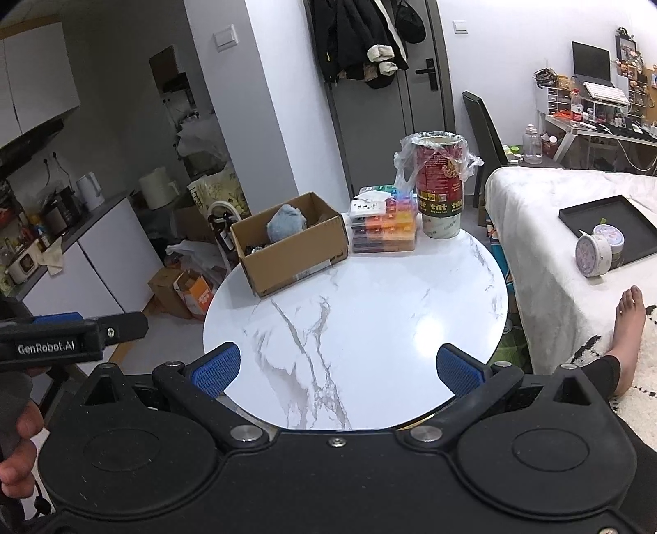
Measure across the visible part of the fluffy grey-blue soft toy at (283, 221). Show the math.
Physical span ≈ 8.2 cm
Edges: (266, 228), (302, 214)
Apparent span = √((302 − 266)² + (228 − 214)²) = 39 px
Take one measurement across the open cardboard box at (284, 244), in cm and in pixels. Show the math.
Physical span ≈ 20.5 cm
Edges: (240, 264), (342, 220)
Apparent span = √((342 − 240)² + (264 − 220)²) = 111 px
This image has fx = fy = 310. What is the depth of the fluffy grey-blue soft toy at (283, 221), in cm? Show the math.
Depth = focal length × physical span / apparent span = 310 × 8.2 / 39 = 65.2 cm
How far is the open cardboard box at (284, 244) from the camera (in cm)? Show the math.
Depth = focal length × physical span / apparent span = 310 × 20.5 / 111 = 57.3 cm
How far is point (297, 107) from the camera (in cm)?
124.4
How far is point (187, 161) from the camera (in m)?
2.175
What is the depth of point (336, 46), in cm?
137.8
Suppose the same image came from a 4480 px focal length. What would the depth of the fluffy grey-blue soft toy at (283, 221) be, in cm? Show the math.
Depth = focal length × physical span / apparent span = 4480 × 8.2 / 39 = 941.9 cm
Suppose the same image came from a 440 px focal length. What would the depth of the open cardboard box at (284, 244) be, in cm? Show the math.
Depth = focal length × physical span / apparent span = 440 × 20.5 / 111 = 81.3 cm
